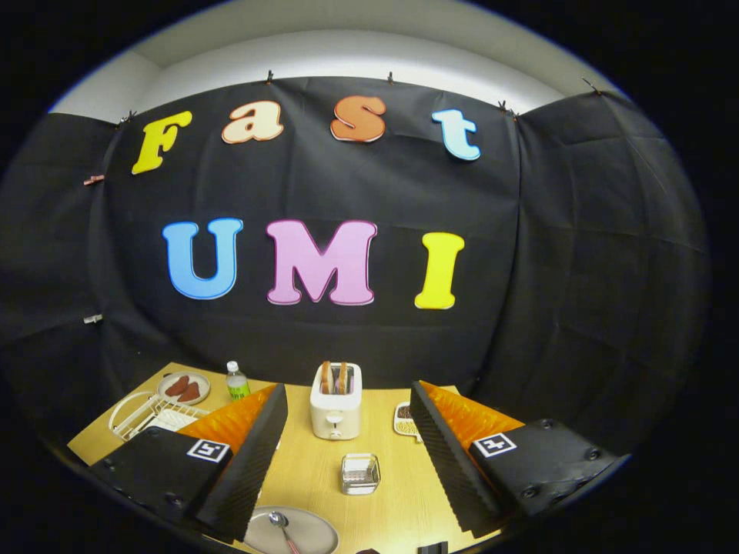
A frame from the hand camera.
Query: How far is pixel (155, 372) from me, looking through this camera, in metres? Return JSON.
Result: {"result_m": 0.732}
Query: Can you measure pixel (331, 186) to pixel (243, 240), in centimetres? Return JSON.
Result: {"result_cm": 34.5}
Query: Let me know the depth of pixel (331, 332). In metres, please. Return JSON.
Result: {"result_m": 0.822}
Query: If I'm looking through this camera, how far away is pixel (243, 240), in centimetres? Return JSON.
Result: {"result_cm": 73.4}
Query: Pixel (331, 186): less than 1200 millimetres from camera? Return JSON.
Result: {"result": true}
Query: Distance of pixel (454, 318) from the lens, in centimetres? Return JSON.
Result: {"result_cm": 89.1}
